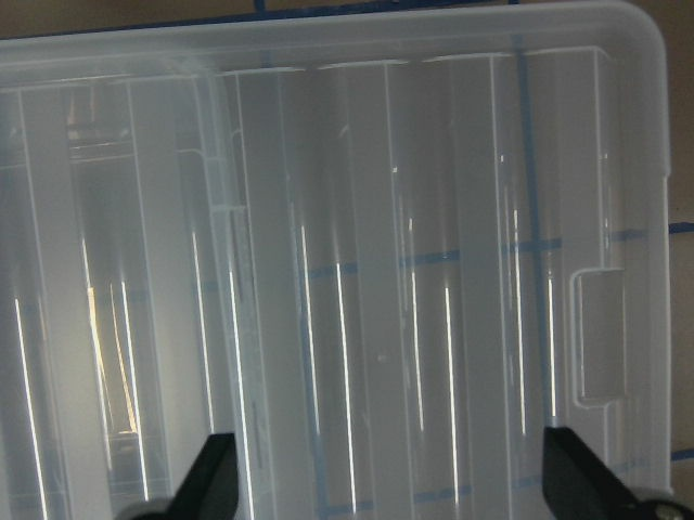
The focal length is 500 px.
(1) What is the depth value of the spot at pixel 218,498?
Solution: 12.5 centimeters
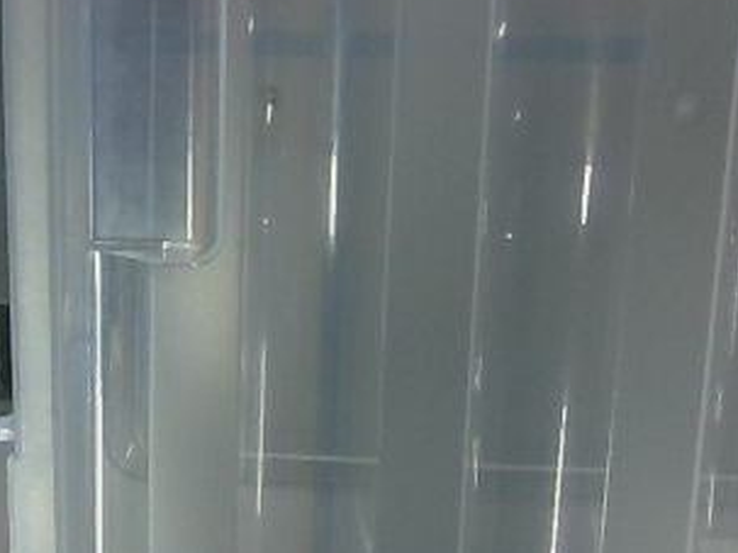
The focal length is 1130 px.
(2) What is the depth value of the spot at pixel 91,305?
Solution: 29.3 centimeters
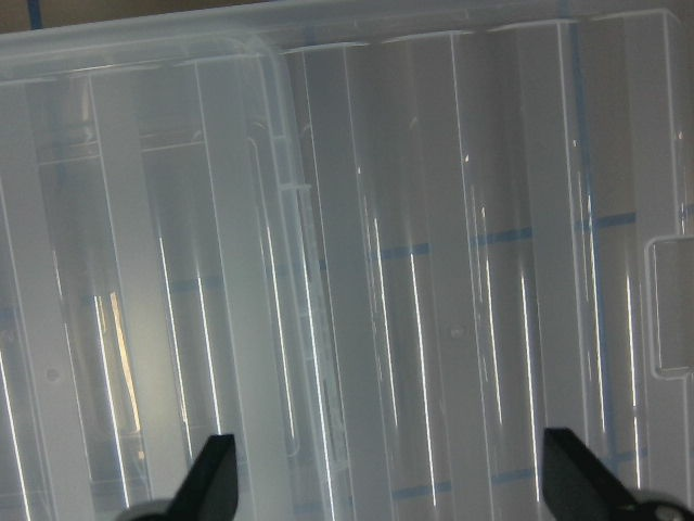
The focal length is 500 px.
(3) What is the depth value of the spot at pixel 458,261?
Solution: 30.1 centimeters
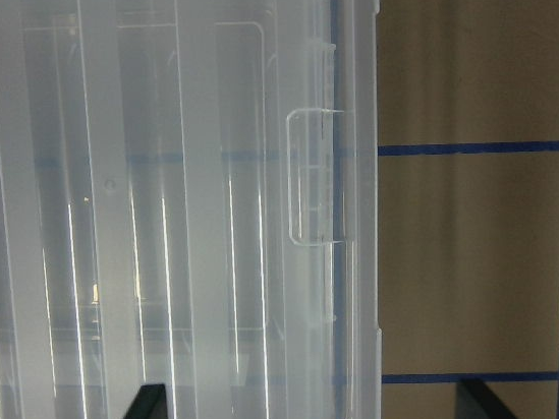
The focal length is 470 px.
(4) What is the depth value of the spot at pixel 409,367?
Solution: 50.0 centimeters
